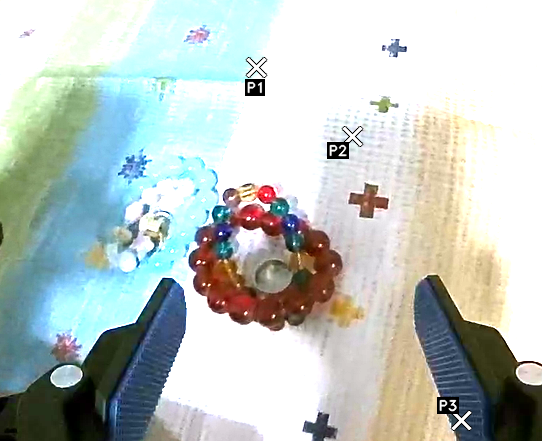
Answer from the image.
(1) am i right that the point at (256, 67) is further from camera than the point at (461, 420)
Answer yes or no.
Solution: Yes
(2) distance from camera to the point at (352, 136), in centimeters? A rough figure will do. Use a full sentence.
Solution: The depth of the point at (352, 136) is 24 centimeters.
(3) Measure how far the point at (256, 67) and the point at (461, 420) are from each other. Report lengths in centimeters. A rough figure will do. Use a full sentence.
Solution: The point at (256, 67) and the point at (461, 420) sit about 25 centimeters from each other.
